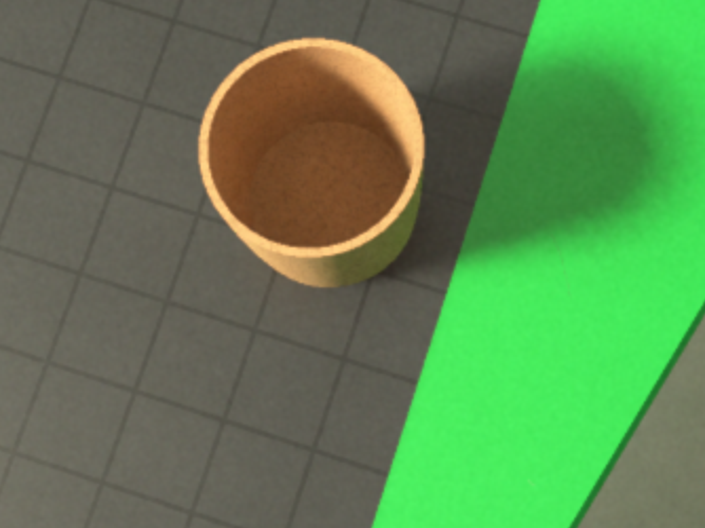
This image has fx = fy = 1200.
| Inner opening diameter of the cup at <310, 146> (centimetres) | 4.2 |
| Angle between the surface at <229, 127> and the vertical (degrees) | 1 |
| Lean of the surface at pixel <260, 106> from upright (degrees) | 1 |
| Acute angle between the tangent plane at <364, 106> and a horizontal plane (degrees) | 88 |
